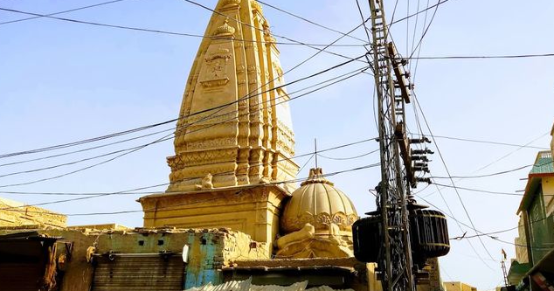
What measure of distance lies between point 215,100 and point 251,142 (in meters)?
2.56

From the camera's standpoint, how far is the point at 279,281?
543 inches

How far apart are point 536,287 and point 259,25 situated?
16.7 metres

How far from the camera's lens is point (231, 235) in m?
15.6

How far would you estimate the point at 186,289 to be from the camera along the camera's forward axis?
14.4m

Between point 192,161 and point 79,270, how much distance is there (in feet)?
30.3

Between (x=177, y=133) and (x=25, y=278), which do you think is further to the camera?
(x=177, y=133)

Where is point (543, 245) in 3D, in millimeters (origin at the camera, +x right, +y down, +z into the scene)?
(9037, 3403, 18508)

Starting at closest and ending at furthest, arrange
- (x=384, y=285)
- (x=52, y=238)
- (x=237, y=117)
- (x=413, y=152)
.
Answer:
(x=384, y=285)
(x=413, y=152)
(x=52, y=238)
(x=237, y=117)

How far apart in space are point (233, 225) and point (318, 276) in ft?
28.2

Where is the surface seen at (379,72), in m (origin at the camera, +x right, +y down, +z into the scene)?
(2.03, -1.44, 10.87)

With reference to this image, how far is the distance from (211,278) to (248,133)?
10178 mm

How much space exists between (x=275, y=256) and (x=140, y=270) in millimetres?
6482

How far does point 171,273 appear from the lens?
49.1ft

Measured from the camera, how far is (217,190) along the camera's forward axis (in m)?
22.2

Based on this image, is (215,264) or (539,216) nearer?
(215,264)

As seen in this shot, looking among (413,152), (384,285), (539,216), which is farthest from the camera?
(539,216)

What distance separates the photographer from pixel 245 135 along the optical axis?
23.9 m

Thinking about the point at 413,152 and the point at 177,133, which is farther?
the point at 177,133

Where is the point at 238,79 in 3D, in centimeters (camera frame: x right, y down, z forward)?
(-171, -299, 2492)

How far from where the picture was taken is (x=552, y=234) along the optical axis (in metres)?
16.9

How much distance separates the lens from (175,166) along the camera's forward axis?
82.7 ft

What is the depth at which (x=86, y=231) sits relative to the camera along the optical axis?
53.6 feet
